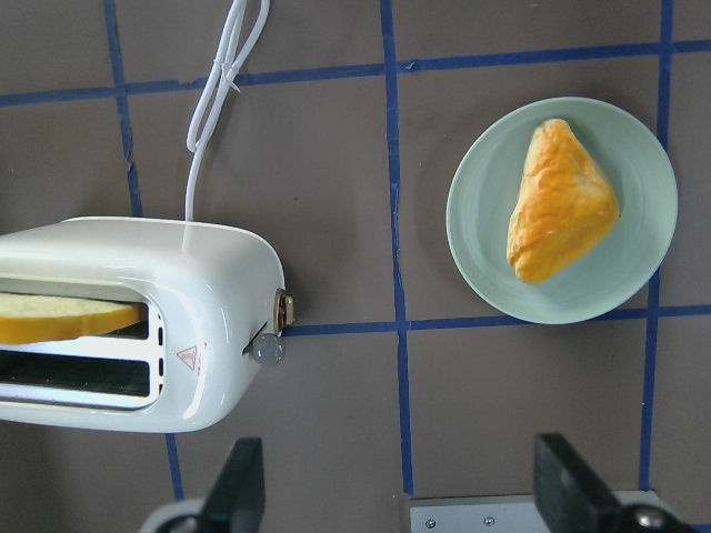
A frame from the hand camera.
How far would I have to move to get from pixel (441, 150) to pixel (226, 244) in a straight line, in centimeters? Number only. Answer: 20.7
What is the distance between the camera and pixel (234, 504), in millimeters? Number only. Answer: 115
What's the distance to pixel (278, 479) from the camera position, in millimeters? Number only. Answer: 537
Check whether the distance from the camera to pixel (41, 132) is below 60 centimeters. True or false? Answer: True
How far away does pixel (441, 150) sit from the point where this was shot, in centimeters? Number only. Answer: 46.5
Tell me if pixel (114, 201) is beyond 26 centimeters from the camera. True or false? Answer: True
